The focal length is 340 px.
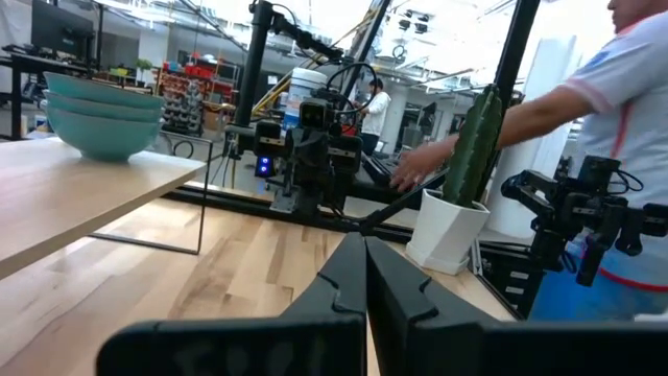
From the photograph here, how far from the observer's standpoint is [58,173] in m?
0.341

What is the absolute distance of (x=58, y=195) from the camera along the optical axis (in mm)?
290

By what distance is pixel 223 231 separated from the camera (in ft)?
2.293

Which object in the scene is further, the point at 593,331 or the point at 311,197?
the point at 311,197

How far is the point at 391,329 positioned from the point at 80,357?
36.7 centimetres

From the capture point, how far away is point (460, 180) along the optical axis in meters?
0.730

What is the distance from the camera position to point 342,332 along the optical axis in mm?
35

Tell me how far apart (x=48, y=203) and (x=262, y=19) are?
0.930m

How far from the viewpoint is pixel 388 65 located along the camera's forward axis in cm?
497.2

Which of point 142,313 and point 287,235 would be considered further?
point 287,235

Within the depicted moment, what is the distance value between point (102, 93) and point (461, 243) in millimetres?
702

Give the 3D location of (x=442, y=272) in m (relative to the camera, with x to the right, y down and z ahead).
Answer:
(0.241, 0.185, 0.773)

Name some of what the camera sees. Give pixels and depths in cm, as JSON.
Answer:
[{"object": "cactus", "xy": [458, 198], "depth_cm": 74.3}]

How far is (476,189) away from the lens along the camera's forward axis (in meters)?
0.739

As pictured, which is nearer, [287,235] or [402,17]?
[287,235]

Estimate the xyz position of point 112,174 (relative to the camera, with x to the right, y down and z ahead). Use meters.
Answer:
(-0.252, -0.018, 0.375)

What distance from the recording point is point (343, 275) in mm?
76

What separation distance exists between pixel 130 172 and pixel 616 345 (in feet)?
1.504
